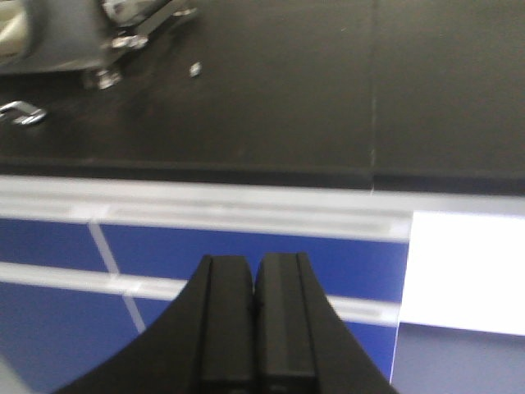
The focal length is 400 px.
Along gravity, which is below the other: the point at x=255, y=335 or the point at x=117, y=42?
It's the point at x=117, y=42.
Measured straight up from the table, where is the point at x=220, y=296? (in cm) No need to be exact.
Its height is 14cm.
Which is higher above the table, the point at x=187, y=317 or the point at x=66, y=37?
The point at x=187, y=317 is higher.
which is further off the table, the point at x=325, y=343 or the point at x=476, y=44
It's the point at x=325, y=343.
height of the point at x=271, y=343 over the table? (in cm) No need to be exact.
Its height is 15cm.
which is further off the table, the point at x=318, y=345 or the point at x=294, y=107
It's the point at x=318, y=345.
